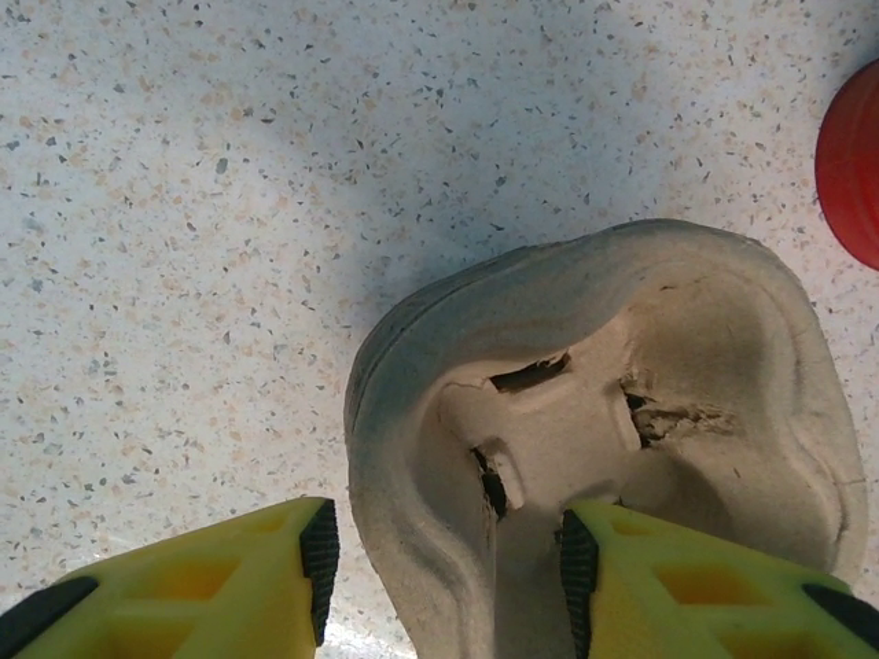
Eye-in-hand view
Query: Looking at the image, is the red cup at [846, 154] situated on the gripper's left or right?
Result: right
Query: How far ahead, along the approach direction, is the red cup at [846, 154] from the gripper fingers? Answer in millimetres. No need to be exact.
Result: approximately 147 mm
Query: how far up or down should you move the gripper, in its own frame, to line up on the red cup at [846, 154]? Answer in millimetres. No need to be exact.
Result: 40 mm up
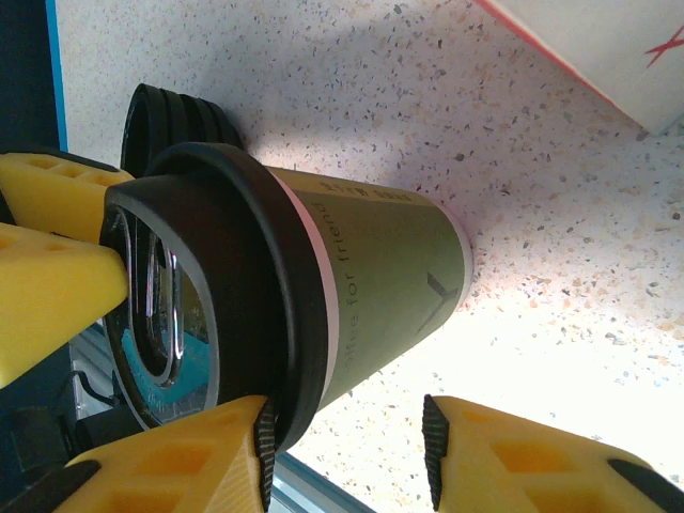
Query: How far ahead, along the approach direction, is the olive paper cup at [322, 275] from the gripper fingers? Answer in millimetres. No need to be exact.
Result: approximately 19 mm
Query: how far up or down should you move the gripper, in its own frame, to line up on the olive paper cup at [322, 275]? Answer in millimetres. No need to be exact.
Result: 25 mm up
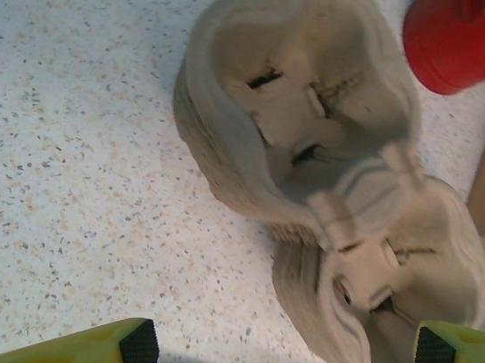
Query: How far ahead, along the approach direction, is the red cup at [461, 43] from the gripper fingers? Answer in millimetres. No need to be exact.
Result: approximately 214 mm
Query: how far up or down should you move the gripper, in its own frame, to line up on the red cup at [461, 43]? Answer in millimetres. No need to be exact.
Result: 69 mm up
